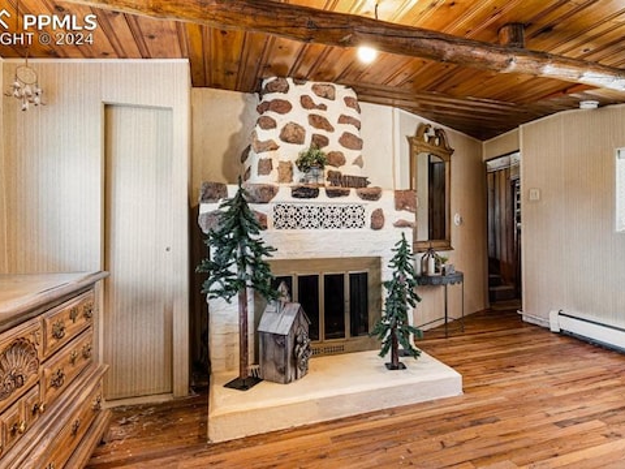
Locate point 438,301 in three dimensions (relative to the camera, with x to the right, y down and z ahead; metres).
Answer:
(1.56, 0.83, 4.62)

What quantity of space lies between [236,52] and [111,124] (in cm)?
104

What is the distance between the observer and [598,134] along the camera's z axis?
372cm

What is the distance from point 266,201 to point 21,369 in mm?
1788

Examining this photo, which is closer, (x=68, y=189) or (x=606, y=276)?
(x=68, y=189)

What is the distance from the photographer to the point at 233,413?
2.36m

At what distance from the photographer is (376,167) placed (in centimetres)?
408

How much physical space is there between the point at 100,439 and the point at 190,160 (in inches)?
81.0

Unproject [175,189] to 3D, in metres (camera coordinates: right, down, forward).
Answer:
(-0.99, -0.33, 2.94)

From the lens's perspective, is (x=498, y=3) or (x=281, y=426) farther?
(x=281, y=426)

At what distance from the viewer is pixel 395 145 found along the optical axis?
411 cm

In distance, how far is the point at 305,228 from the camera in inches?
123

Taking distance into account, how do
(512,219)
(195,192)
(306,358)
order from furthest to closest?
1. (512,219)
2. (195,192)
3. (306,358)

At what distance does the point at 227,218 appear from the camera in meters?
2.62

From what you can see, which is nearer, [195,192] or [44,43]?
[44,43]

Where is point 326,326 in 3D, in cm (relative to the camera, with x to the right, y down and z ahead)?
(13, 77, 325)

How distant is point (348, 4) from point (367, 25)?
0.15m

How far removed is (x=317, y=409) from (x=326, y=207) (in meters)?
1.50

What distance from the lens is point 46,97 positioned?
2.78 meters

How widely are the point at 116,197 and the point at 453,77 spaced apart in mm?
2825

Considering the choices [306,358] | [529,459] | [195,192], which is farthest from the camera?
[195,192]

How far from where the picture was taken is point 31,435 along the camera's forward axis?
164 cm

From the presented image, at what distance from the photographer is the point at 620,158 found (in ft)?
11.6
